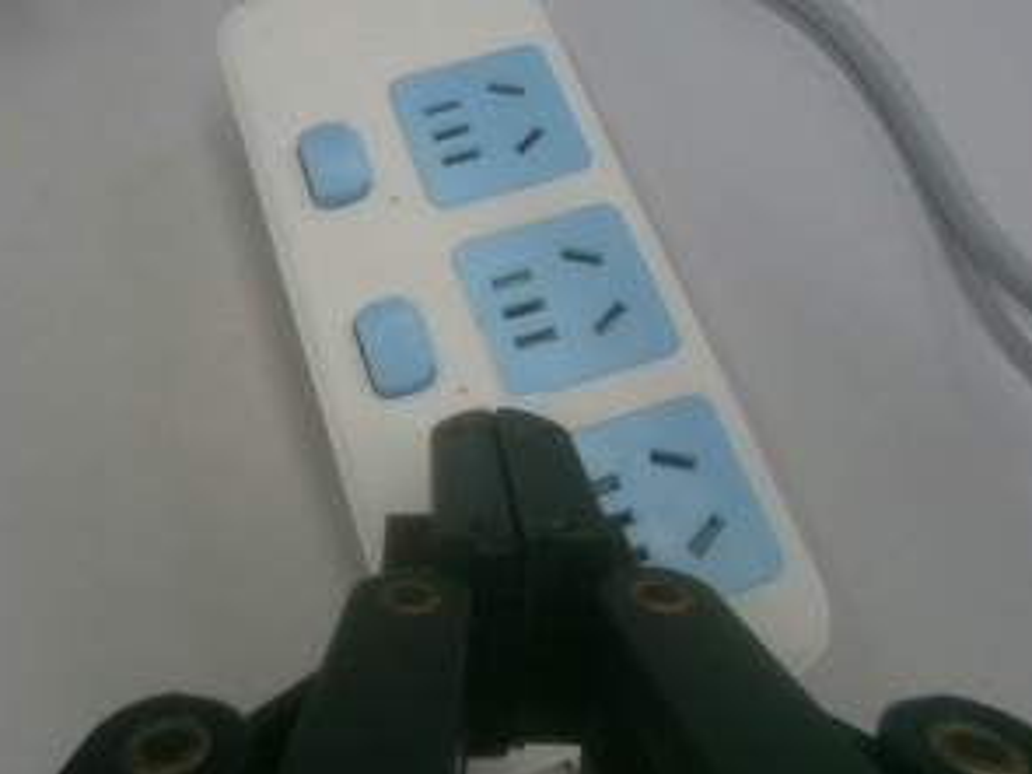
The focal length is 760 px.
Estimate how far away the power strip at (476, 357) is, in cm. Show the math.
Actual span ≈ 6.9 cm
Endpoints: (331, 427), (666, 267)
Apparent span = √((666 - 331)² + (427 - 267)²) = 371 px
Distance from the camera = focal length × actual span / apparent span = 760 × 6.9 / 371 = 14.1 cm
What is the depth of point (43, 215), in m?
0.18
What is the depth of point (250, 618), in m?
0.15
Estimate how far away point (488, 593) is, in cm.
7.9
